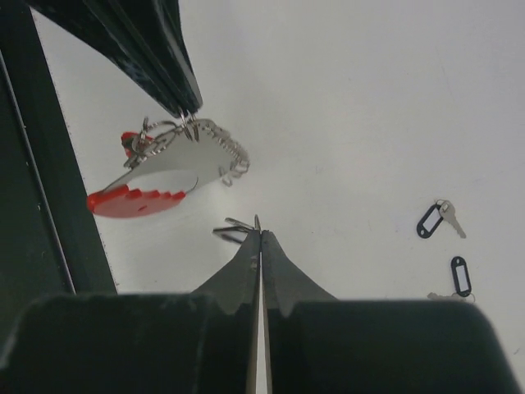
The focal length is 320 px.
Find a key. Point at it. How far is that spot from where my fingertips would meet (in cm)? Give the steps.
Where the fingertips would meet: pixel (260, 239), depth ≈ 14.9 cm
Key: pixel (447, 211), depth ≈ 38.7 cm
Ahead = object depth - fingertip depth = 38.7 - 14.9 = 23.8 cm
Right of the fingertips ≈ 22.5 cm
Down from the fingertips ≈ -0.5 cm
Total distance = √(ahead² + right² + down²) = √(23.8² + 22.5² + (-0.5)²) = 32.8 cm
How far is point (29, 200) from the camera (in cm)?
27.7
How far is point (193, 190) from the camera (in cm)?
31.4
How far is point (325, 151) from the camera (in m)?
0.36
